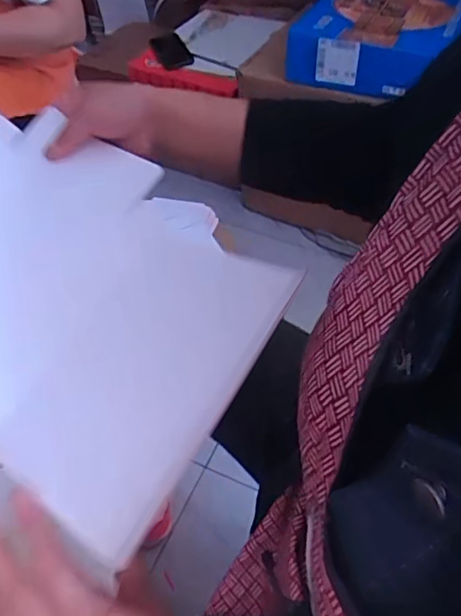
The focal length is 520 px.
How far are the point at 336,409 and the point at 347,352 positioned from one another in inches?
1.18

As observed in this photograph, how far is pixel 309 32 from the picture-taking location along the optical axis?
0.999 meters

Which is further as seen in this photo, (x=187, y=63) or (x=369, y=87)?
(x=187, y=63)

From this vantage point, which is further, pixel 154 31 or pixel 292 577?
pixel 154 31

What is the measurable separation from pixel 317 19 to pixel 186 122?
2.562 ft

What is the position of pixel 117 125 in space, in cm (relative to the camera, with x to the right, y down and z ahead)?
(-9.7, -15.9, 45.0)

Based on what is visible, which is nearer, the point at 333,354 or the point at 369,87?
the point at 333,354

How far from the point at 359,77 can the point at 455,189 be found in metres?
0.876

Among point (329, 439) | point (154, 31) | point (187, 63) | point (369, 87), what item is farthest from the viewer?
point (154, 31)

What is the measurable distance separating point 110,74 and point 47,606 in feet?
5.234

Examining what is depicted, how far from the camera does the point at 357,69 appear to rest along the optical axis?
0.992 m

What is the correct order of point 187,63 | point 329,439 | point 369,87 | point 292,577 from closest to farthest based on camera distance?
1. point 329,439
2. point 292,577
3. point 369,87
4. point 187,63

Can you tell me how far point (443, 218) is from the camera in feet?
0.765

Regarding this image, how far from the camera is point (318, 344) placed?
29.6cm

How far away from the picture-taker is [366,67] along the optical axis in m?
0.986

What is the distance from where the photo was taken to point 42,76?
1044mm

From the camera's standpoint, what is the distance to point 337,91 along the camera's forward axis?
102.3cm

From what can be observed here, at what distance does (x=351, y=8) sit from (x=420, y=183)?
3.484 feet

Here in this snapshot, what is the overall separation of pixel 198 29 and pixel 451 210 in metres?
1.434

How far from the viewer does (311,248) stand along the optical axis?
1.267 metres

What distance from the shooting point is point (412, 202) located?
25.3cm

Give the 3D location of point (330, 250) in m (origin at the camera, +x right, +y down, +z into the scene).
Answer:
(0.250, -0.143, 1.284)

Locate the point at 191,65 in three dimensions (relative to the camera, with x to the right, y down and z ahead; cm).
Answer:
(-9.6, -60.0, 127.4)
